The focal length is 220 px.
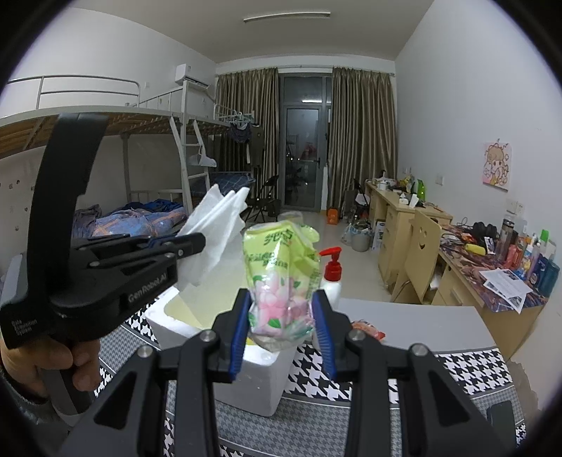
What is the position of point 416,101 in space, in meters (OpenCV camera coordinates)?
(1.792, -1.833, 1.982)

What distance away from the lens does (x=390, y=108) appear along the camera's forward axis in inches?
110.65

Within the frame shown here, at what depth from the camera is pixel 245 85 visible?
3.192 meters

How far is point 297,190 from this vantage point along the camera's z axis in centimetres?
393.8

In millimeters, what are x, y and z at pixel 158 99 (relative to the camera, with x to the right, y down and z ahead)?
(-1689, -1930, 2145)

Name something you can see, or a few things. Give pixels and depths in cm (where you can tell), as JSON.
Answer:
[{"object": "green tissue pack", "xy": [281, 271], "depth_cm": 11.4}, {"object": "houndstooth-clothed table", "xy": [468, 370]}]

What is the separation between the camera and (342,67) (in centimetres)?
272.1

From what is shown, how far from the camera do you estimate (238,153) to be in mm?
3683

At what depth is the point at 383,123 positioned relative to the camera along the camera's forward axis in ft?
9.675

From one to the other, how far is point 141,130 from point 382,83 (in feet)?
12.276

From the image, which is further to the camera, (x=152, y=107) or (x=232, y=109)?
(x=232, y=109)

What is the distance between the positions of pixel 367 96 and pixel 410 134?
3.581 feet

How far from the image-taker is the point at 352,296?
1691 mm

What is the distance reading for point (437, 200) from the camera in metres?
1.742

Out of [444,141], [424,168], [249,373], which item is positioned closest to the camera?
[249,373]

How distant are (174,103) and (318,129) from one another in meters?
2.459

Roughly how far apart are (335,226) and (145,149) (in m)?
2.980

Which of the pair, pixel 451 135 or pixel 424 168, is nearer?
pixel 451 135
